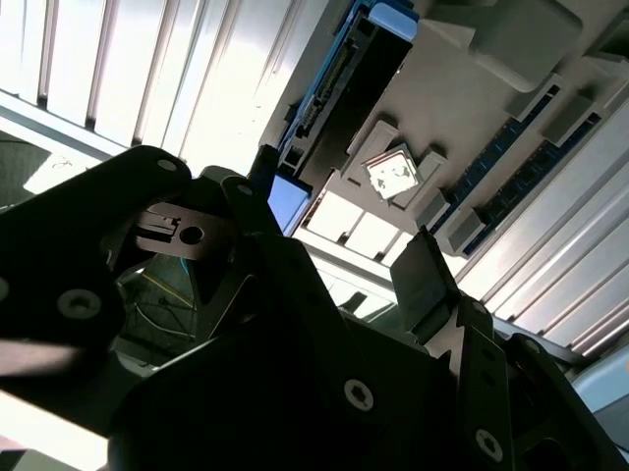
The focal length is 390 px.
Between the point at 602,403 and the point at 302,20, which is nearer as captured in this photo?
the point at 302,20

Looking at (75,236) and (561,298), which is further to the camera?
(561,298)

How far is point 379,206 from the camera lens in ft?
1.096

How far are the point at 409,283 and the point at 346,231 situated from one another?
218 millimetres

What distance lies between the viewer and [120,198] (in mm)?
83

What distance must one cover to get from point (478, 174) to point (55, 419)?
0.982 feet

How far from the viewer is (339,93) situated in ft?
0.488

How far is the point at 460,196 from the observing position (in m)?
0.304

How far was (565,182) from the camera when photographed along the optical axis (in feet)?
1.061

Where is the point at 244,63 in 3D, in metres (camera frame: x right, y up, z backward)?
(-0.052, 0.128, -0.291)

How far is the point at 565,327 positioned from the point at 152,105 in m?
0.452

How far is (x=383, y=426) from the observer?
0.063 m

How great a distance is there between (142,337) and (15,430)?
1.800m

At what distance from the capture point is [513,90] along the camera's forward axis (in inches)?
11.00

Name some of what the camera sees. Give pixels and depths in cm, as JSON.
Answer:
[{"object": "chip", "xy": [392, 176], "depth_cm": 30.8}]

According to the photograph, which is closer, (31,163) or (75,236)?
(75,236)

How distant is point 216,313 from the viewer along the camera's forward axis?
9.9 cm

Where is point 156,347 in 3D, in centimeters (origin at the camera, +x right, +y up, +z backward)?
(-68.6, -50.2, -169.4)
